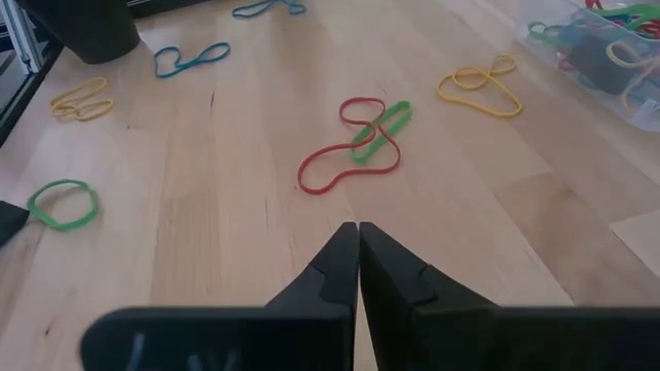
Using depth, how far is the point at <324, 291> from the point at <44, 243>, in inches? 11.5 inches
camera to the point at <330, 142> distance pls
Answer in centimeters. 28.3 centimeters
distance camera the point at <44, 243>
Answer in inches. 10.1 inches
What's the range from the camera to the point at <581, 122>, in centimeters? 25.7 centimeters
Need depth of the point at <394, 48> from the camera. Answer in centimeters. 36.5 centimeters
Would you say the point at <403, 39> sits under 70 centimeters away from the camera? yes
